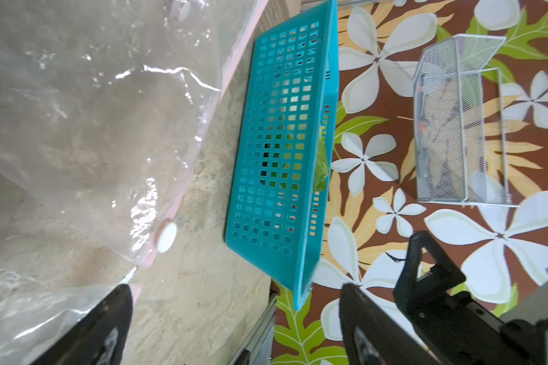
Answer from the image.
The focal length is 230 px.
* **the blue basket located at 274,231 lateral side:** right
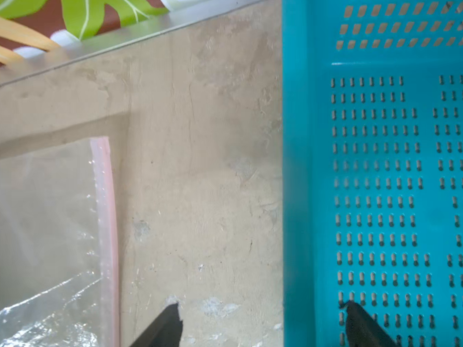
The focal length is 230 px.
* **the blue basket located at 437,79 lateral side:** right
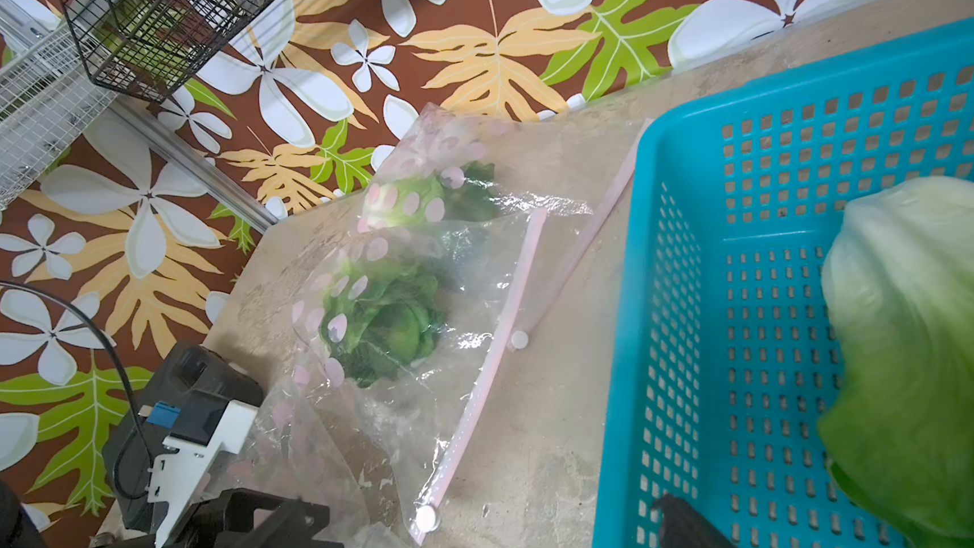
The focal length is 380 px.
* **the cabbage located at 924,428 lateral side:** right
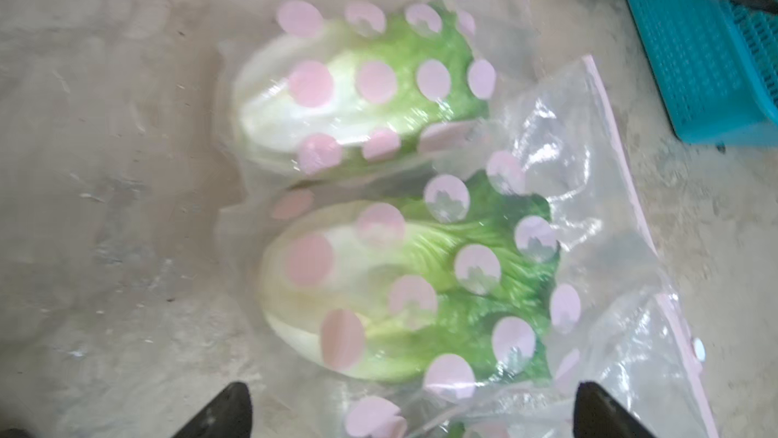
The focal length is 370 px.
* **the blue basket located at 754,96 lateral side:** right
